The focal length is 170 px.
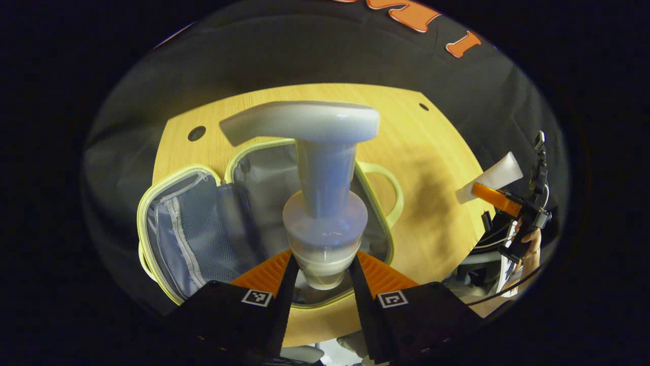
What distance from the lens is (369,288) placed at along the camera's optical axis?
0.079 metres

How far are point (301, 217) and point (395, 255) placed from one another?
0.852 ft

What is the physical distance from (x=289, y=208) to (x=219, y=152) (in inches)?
12.54

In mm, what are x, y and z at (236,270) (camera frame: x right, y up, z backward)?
(-136, -146, -193)

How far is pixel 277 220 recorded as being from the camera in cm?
26.8

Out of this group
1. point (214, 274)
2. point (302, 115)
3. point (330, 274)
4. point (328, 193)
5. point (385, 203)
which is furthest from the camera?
point (385, 203)

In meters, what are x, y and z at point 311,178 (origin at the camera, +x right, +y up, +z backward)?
(-0.006, 0.004, -0.069)

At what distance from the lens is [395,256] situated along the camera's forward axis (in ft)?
0.846

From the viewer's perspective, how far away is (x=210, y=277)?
181mm

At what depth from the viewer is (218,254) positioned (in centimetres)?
20.0

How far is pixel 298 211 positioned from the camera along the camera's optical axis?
0.089m

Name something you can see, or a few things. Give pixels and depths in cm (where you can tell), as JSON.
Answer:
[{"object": "white pump bottle", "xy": [317, 203], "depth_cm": 7.7}, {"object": "carry handle", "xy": [388, 190], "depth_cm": 30.8}, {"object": "yellow suitcase", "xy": [167, 223]}, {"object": "bench", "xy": [436, 162]}]

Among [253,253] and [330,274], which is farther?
[253,253]

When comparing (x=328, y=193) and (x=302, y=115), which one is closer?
(x=302, y=115)

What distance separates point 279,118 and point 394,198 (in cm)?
30.6

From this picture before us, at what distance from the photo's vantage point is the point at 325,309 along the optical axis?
0.205 meters

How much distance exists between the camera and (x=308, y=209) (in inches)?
3.26

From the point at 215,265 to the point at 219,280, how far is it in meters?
0.031
